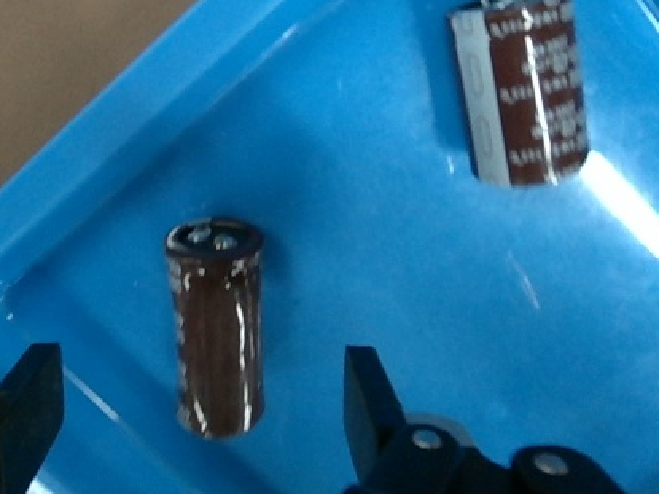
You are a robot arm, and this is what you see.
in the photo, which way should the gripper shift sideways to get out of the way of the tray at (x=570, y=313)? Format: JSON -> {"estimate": "left"}
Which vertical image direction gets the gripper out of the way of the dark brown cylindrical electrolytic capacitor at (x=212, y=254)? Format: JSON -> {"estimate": "down"}
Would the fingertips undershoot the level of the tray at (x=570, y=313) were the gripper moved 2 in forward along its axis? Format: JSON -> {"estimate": false}
